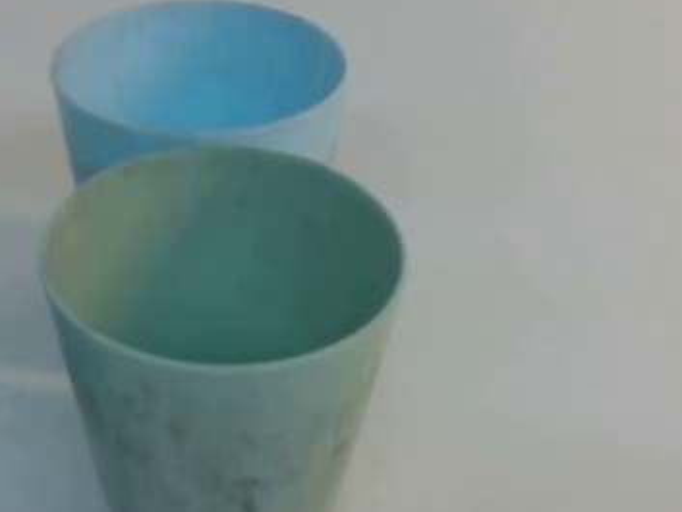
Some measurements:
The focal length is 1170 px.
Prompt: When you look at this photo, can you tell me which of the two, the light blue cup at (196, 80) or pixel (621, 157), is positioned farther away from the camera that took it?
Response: pixel (621, 157)

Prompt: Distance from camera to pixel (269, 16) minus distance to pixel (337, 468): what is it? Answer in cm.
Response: ~6.6 centimeters

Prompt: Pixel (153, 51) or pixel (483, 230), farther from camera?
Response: pixel (483, 230)

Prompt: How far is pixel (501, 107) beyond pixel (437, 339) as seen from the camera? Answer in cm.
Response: ~11.1 centimeters

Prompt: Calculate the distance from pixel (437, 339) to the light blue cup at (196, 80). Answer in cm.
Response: ~10.7 centimeters

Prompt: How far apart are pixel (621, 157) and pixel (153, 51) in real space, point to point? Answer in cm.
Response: ~19.9 centimeters

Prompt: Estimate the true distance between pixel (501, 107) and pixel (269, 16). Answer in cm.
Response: ~15.6 centimeters

